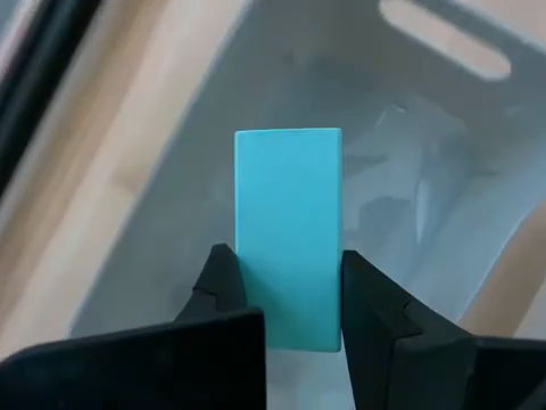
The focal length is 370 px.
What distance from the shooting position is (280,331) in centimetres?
10.1

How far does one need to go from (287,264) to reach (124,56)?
18.0 cm

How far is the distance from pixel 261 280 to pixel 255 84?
0.13 m

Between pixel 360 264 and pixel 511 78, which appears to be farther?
pixel 511 78

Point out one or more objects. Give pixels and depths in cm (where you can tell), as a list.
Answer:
- small cyan-blue bar block (288, 229): 10.0 cm
- clear rectangular plastic bin (510, 171)

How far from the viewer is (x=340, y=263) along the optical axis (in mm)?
99

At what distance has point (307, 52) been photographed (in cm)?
20.3

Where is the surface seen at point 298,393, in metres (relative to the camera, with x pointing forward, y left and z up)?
(0.211, -0.015, -0.109)

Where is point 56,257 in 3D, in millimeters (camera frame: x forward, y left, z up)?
(226, 131, -32)

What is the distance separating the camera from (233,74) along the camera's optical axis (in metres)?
0.17

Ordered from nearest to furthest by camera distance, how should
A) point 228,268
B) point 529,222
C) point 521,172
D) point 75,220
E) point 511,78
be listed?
point 228,268, point 511,78, point 521,172, point 529,222, point 75,220

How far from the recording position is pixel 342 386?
211mm

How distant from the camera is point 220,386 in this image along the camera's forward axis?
47 millimetres

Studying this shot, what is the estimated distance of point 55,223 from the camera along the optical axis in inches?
8.85

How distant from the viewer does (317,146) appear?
0.10m

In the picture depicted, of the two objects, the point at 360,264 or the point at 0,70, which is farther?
the point at 0,70

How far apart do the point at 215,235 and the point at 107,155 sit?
3.15 inches
